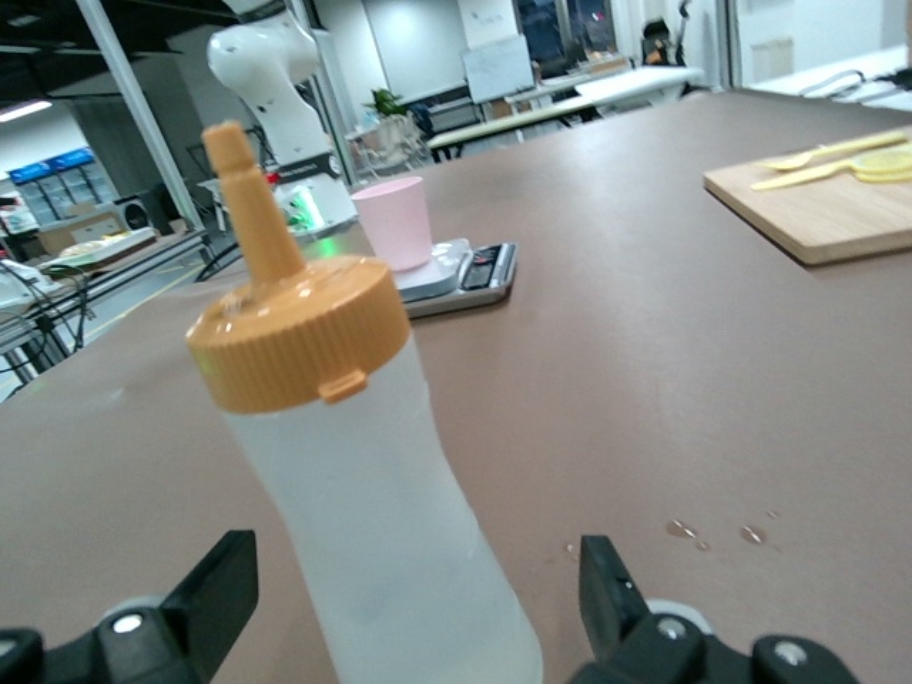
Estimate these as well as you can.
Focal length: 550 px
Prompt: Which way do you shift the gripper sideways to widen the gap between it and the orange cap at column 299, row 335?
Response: Right.

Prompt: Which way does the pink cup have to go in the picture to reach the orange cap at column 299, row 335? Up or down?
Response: Down.

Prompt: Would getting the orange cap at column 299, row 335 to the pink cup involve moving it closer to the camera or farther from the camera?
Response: Farther.

